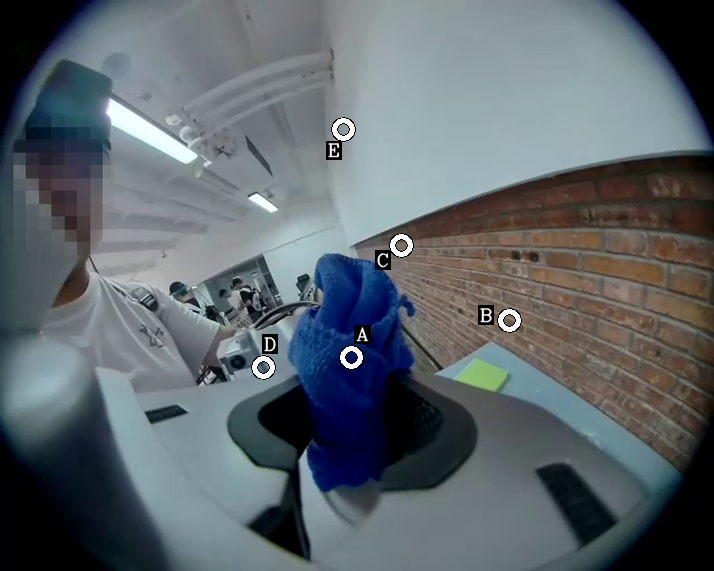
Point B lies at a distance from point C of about 102.8 centimetres.
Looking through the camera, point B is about 54.5 centimetres away.
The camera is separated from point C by 142.4 centimetres.
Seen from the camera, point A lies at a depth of 6.0 centimetres.
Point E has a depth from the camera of 120.6 centimetres.
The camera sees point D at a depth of 15.8 centimetres.
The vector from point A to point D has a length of 15.2 centimetres.
